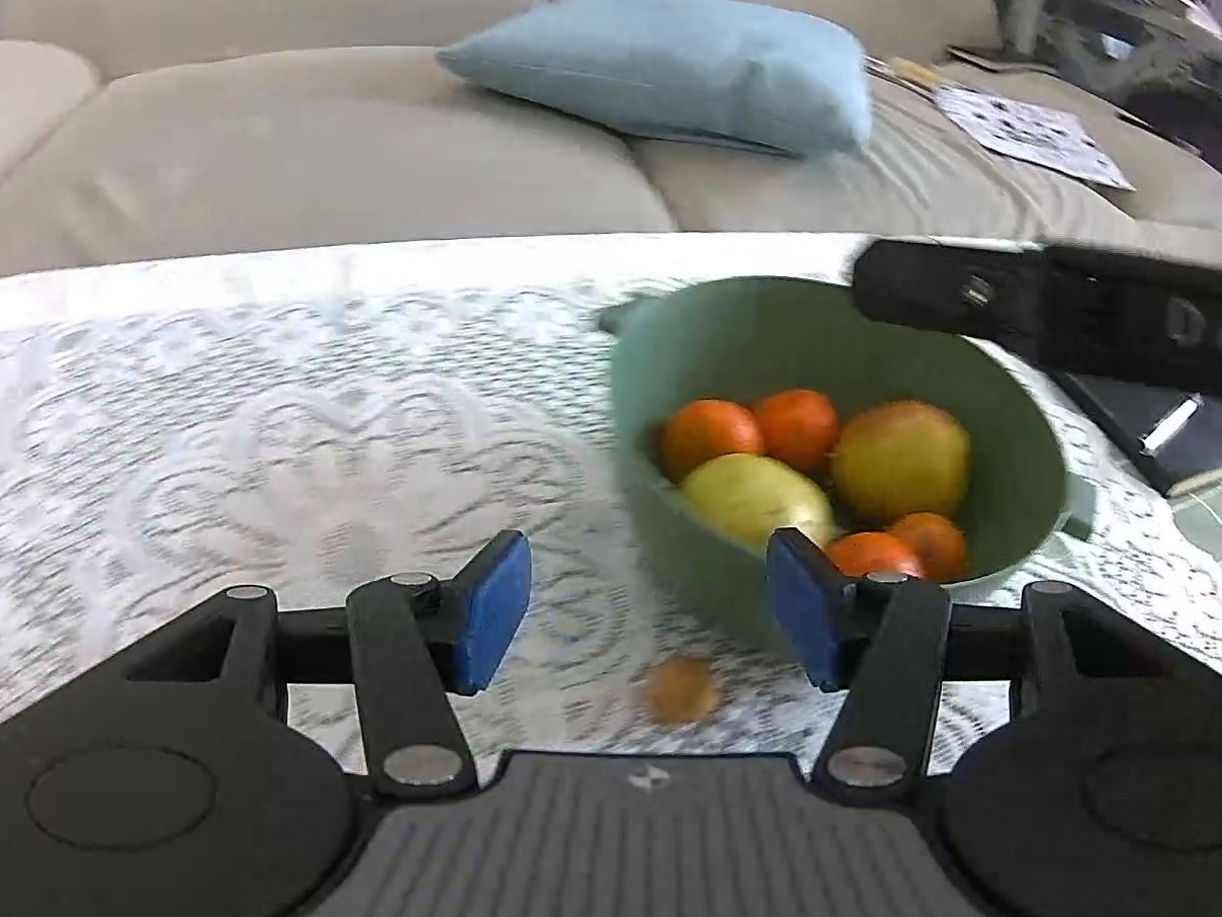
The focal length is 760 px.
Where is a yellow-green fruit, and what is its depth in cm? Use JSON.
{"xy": [756, 496], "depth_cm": 27.1}
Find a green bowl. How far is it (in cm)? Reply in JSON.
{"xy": [1019, 400], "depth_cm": 31.9}
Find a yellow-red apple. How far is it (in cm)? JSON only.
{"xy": [902, 461], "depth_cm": 31.6}
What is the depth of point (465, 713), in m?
0.24
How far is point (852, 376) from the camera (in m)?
0.38
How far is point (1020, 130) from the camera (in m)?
1.04
